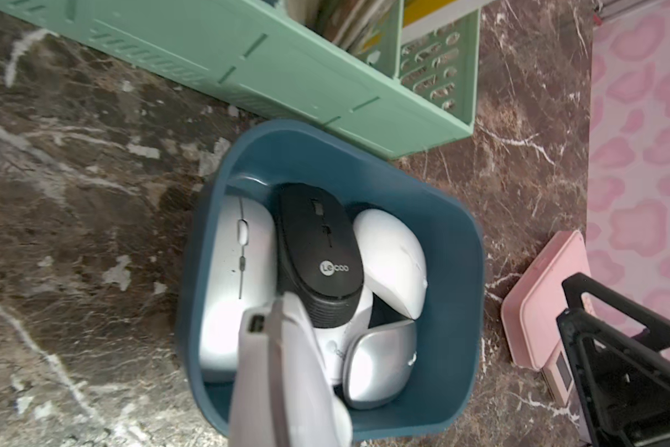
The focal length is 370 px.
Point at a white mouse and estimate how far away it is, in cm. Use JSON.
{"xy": [390, 247], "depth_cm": 28.6}
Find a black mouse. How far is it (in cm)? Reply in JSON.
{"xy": [319, 260], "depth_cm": 24.1}
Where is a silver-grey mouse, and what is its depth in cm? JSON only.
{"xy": [382, 353], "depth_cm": 27.1}
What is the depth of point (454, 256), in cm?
31.9
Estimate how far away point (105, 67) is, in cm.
21.0
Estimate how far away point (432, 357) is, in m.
0.321
